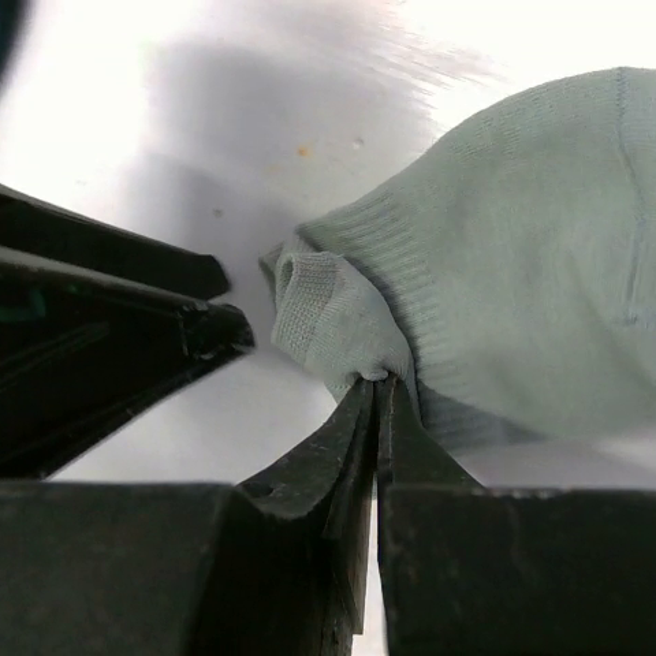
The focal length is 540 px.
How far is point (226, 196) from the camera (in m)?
0.187
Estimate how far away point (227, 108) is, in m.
0.181
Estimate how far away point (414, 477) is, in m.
0.081
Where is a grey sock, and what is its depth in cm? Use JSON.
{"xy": [595, 246], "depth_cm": 11.4}
